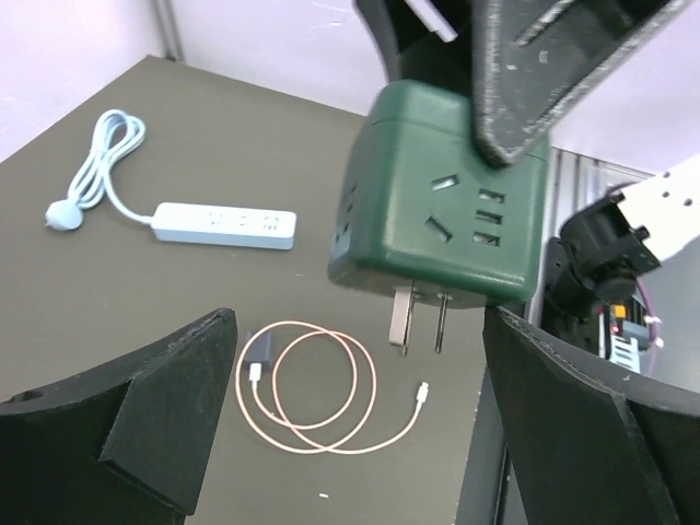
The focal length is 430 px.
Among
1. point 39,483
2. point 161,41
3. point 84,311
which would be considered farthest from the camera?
point 161,41

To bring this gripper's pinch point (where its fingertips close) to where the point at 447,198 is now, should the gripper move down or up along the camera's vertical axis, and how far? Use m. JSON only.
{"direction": "up", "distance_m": 0.036}

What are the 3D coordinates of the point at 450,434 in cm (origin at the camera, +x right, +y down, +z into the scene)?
(9.5, 17.2, 42.7)

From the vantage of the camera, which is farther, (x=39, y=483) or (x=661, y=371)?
(x=661, y=371)

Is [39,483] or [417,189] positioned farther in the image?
[417,189]

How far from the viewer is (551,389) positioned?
94 mm

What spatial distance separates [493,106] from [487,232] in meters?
0.034

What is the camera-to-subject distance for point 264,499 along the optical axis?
37.8 centimetres

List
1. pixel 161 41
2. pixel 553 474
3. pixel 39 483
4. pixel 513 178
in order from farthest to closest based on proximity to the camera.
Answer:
pixel 161 41, pixel 513 178, pixel 553 474, pixel 39 483

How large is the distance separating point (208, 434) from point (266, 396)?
325 mm

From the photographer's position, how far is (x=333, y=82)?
30.22 inches

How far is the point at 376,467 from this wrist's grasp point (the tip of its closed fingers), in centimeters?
30.8

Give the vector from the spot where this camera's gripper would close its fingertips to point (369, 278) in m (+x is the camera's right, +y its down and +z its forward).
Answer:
(0.003, -0.015, -0.029)

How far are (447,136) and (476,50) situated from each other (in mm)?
28

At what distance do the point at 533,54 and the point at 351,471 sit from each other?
1.248 feet

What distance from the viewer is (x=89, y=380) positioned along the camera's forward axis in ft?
0.279

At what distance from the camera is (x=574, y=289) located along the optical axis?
47.2cm

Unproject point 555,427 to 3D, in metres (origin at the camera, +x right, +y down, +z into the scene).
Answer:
(0.044, 0.036, 0.093)

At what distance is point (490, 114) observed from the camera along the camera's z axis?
0.115 meters

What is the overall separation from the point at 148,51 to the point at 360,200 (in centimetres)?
86.3

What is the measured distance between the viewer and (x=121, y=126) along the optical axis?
0.640 meters

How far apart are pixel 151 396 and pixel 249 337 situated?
1.245 ft

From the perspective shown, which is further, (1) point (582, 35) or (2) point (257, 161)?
(2) point (257, 161)

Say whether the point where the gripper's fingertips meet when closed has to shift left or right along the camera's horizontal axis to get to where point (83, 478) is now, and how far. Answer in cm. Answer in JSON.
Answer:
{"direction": "left", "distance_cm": 4.6}

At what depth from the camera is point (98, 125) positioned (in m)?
0.593

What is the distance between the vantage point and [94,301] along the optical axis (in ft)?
1.574

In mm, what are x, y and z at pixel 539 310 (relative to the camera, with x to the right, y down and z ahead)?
(222, 56, 513)
